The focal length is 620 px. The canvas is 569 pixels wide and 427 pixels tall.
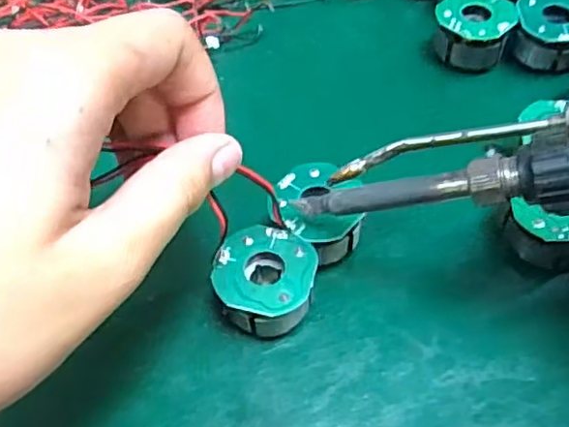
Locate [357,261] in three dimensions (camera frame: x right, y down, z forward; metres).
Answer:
(0.025, 0.017, 0.215)

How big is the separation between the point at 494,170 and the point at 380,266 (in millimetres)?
68

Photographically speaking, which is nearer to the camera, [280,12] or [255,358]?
[255,358]

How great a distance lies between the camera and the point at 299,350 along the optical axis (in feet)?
0.644

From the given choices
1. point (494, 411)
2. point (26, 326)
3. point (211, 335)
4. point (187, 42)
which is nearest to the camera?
point (26, 326)

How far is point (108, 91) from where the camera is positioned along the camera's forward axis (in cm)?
12.7

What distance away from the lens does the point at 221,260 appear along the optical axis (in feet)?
0.630

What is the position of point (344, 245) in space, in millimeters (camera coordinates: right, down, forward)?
(20, 11, 209)

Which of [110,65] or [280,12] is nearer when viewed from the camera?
[110,65]

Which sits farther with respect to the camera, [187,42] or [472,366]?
[472,366]

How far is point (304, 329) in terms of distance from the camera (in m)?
0.200

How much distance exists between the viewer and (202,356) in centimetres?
19.8

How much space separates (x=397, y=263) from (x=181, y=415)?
0.088 meters

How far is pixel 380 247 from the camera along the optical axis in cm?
21.9

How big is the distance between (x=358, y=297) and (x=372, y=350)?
1.9 cm

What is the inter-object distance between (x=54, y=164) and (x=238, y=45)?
0.601ft

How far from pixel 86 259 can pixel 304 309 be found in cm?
9.2

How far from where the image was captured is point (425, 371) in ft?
0.624

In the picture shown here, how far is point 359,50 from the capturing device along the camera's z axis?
284 mm

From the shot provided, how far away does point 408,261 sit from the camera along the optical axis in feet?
0.709

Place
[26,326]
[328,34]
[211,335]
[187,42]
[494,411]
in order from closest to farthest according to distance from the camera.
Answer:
[26,326]
[187,42]
[494,411]
[211,335]
[328,34]

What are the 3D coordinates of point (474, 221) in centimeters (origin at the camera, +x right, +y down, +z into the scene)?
(6.7, 0.3, 22.3)
